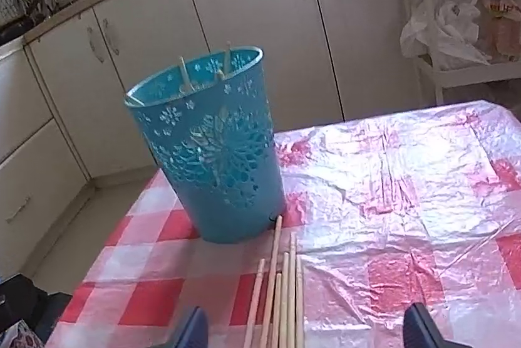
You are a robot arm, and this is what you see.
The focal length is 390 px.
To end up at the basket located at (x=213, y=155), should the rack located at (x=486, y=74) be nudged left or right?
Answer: left
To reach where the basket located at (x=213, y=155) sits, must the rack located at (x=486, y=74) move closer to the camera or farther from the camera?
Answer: closer
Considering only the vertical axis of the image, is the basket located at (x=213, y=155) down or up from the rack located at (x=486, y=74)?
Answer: down
